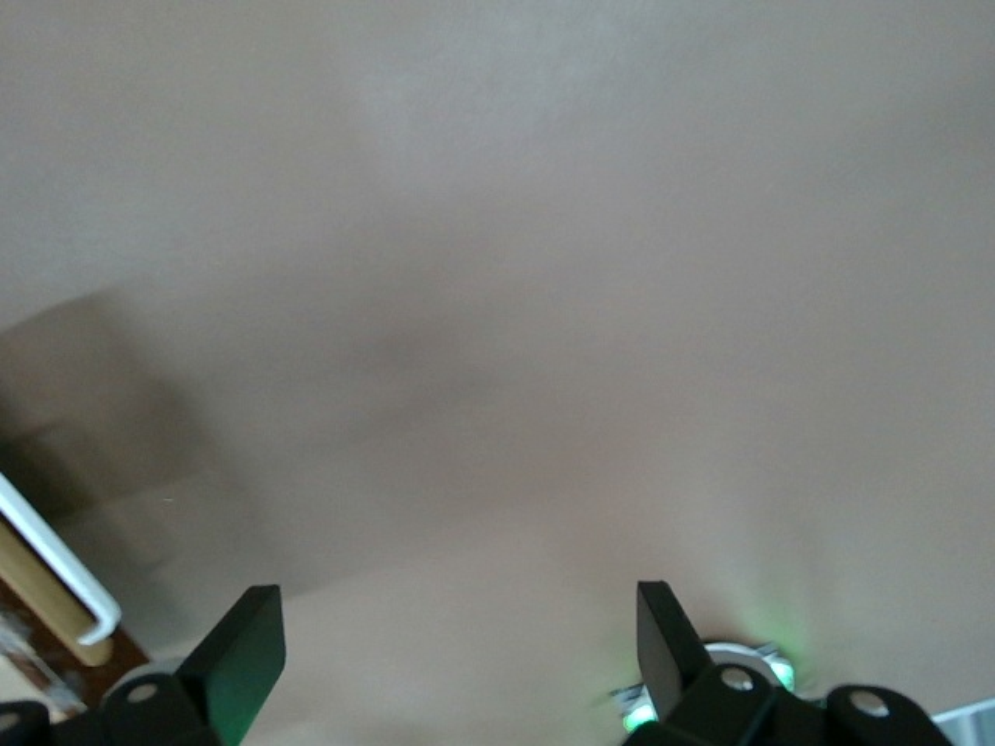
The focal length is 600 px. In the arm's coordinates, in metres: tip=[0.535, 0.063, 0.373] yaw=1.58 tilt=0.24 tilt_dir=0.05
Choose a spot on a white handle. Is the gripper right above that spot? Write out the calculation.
White handle: at (55, 566)
Where the gripper would land: (478, 289)
Error right in the picture ≈ -0.314 m
Error up in the picture ≈ -0.168 m
Picture right, in the arm's axes = (cos(yaw), sin(yaw)) = (cos(1.58), sin(1.58)) = (-0.009, 1.000)
Picture up, in the arm's axes = (-sin(yaw), cos(yaw)) = (-1.000, -0.009)
Move = error right × picture right + error up × picture up = -0.314 × (-0.009, 1.000) + (-0.168) × (-1.000, -0.009) = (0.171, -0.312) m
Goal = tip + move = (0.535, 0.063) + (0.171, -0.312) = (0.706, -0.249) m
Distance to move = √(0.171² + (-0.312)²) = 0.356 m
Lined up (within 0.02 m)? 0.356 ≥ 0.02, so no
